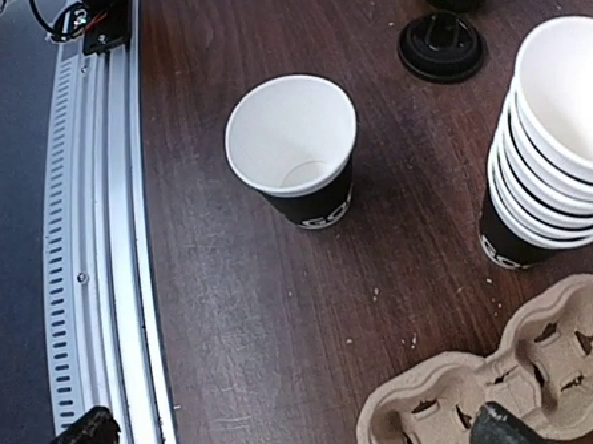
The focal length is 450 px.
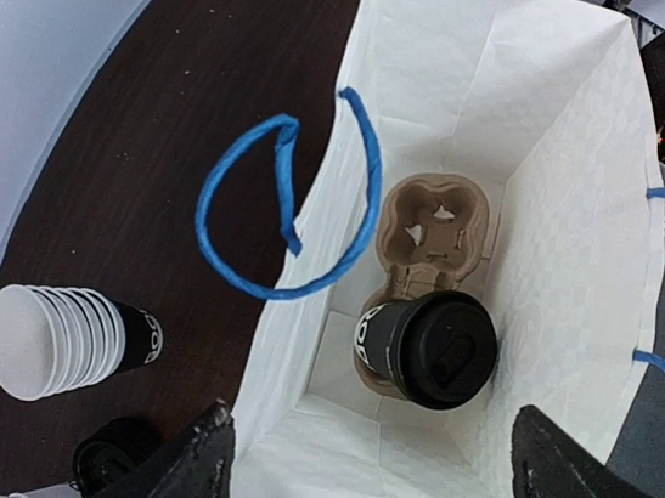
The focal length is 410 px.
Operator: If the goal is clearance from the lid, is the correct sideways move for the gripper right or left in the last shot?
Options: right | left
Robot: left
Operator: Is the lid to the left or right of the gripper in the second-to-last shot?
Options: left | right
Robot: right
